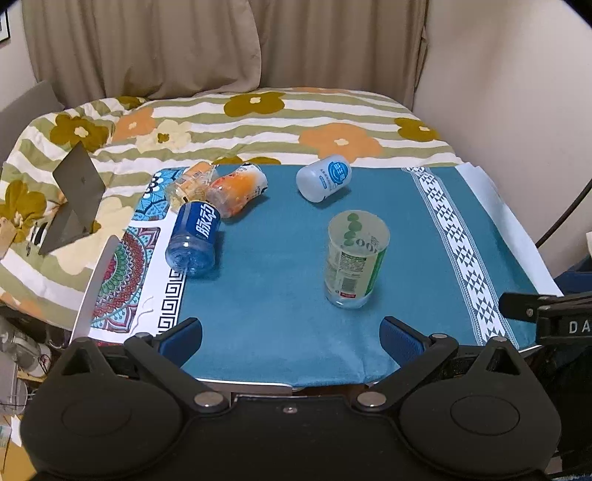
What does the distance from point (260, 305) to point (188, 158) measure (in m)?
0.728

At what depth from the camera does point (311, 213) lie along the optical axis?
0.428 m

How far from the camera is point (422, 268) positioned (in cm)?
37.0

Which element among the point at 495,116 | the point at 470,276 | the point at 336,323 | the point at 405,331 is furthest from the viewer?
the point at 495,116

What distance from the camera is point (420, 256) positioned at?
38.3cm

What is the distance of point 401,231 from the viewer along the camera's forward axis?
0.411 meters

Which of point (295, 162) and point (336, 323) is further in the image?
point (295, 162)

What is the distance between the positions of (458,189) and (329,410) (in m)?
0.576

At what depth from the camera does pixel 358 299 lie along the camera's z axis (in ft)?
1.028

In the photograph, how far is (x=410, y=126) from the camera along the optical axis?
994mm

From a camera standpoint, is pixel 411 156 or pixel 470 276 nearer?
pixel 470 276

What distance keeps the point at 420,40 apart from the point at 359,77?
1.431 feet

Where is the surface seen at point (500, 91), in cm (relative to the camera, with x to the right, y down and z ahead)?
(79.6, -62.9, 67.0)

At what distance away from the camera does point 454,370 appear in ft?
0.277

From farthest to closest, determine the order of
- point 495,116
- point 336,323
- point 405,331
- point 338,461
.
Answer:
point 495,116
point 336,323
point 405,331
point 338,461

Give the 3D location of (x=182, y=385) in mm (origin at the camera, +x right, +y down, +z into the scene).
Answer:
(-29, 35, 65)

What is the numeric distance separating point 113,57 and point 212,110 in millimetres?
769

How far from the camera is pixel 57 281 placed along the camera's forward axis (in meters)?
0.570

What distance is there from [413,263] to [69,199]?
78.7 cm

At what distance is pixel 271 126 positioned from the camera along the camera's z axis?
0.951 metres

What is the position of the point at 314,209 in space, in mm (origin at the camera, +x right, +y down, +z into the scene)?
(39, -75, 432)

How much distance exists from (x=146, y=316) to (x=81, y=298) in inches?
18.40

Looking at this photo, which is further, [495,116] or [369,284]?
[495,116]
